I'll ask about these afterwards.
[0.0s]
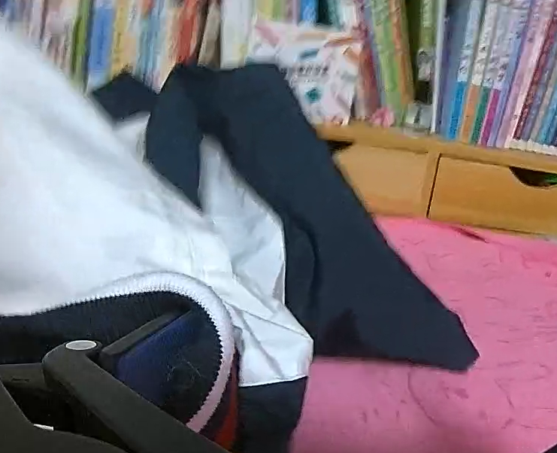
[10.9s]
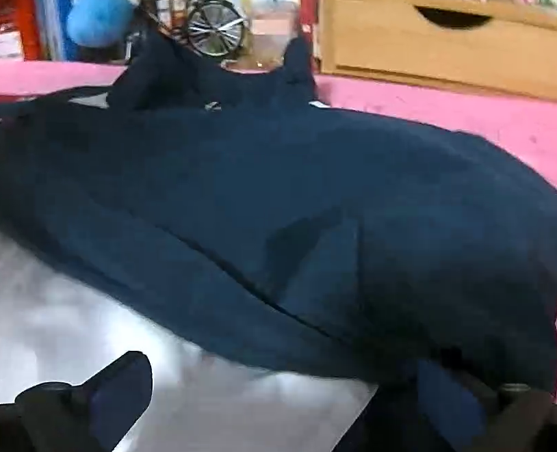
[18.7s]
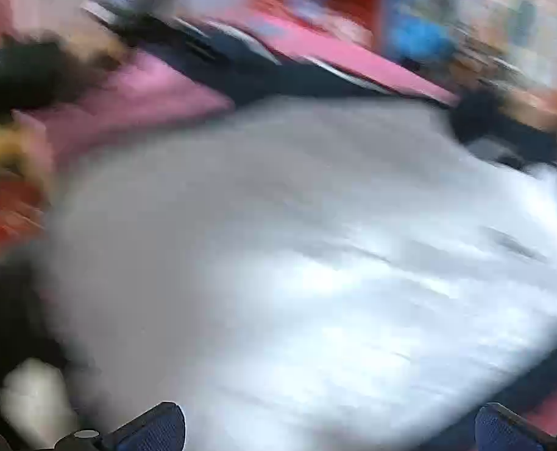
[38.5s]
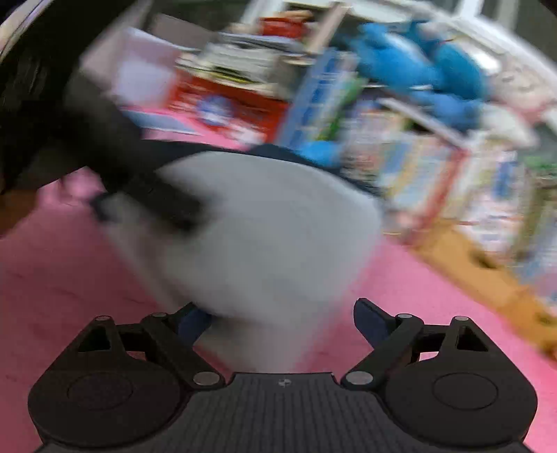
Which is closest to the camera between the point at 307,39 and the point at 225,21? point at 307,39
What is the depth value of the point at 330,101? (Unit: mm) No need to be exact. 450
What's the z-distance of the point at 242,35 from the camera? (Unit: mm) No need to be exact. 450
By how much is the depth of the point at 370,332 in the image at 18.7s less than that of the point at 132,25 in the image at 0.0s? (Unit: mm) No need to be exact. 284
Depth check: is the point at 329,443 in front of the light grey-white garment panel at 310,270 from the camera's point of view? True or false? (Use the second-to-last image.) true
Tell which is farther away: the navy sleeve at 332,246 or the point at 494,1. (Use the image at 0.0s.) point at 494,1
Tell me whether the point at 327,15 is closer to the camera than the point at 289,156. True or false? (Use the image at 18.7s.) false
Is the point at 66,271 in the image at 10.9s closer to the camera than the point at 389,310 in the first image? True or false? true
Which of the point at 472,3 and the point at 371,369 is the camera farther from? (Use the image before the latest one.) point at 472,3
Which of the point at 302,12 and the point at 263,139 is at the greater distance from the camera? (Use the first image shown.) point at 302,12
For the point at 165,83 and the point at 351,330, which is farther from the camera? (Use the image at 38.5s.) point at 165,83
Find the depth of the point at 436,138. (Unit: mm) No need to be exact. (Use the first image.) 552
